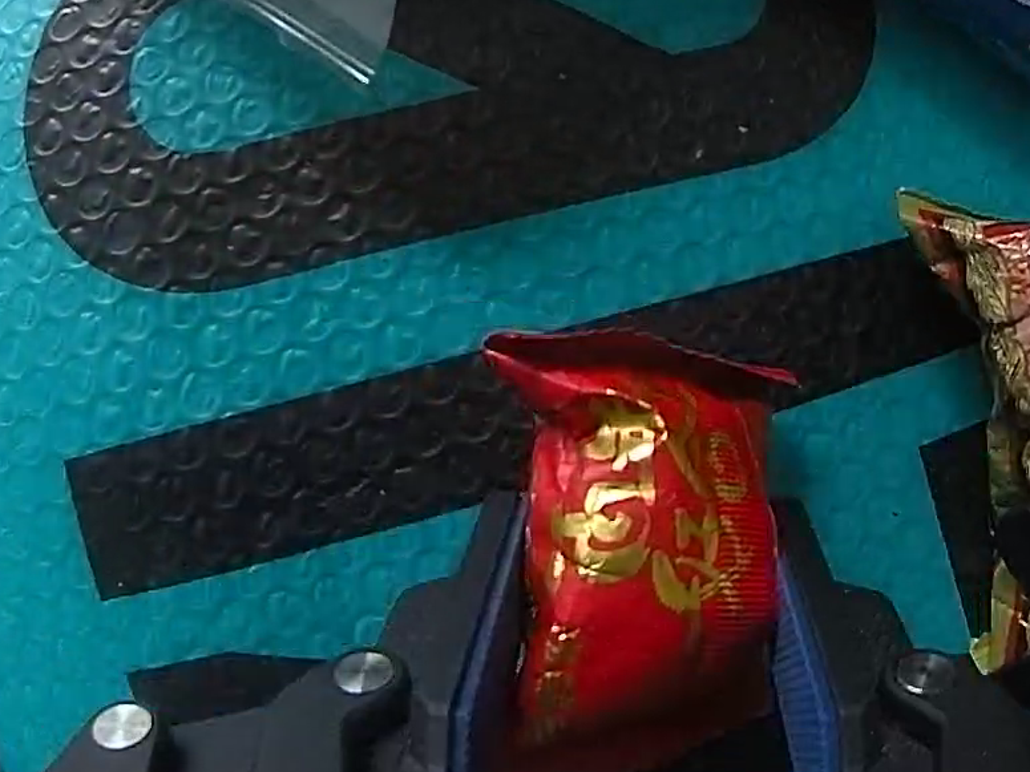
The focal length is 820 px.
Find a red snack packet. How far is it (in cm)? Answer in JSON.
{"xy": [650, 516], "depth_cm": 9.7}
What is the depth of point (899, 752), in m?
0.070
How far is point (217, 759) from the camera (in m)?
0.065
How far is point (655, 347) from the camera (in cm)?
11.1
